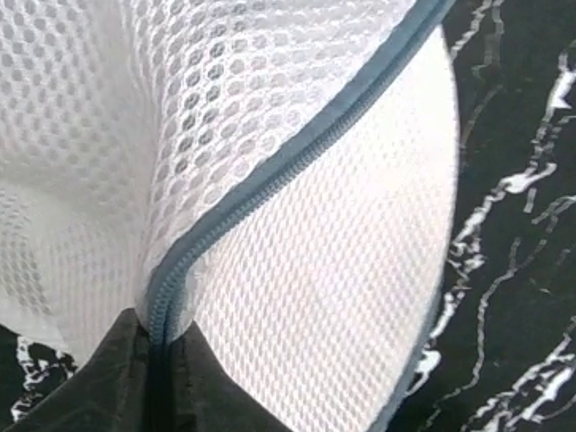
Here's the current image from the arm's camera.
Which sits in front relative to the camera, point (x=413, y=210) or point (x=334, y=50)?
point (x=334, y=50)

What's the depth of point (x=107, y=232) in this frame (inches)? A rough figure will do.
6 inches

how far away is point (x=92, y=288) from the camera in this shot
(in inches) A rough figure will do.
6 inches

